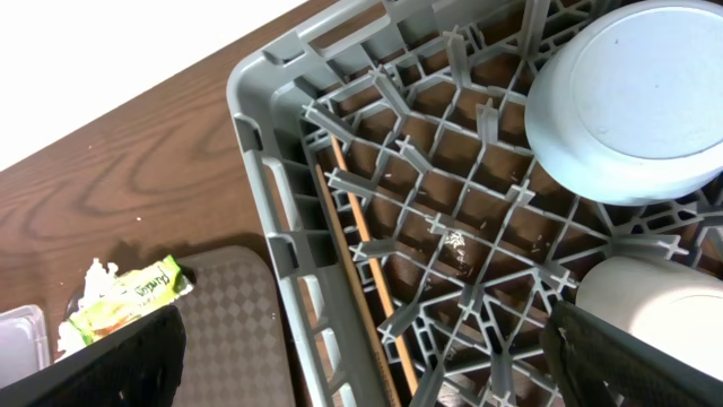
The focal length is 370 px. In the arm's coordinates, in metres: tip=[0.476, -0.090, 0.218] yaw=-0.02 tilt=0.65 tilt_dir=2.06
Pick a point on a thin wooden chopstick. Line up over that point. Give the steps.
Thin wooden chopstick: pixel (408, 366)
Where the gripper would land: (449, 278)
Offset right in the image ~ -0.033 m
Offset up in the image ~ -0.069 m
Image right, in the arm's axes = (cos(yaw), sin(yaw)) = (cos(-0.02), sin(-0.02)) = (1.000, -0.020)
Image up, in the arm's axes = (-sin(yaw), cos(yaw)) = (0.020, 1.000)
Move = offset right * image right + offset up * image up = -0.033 * (1.000, -0.020) + (-0.069) * (0.020, 1.000) = (-0.034, -0.068) m
Target = tip + move = (0.476, -0.090) + (-0.034, -0.068) = (0.442, -0.158) m
Distance to move = sqrt((-0.034)**2 + (-0.068)**2) = 0.076 m
Lined up before moving (within 0.02 m)? 0.076 >= 0.02, so no
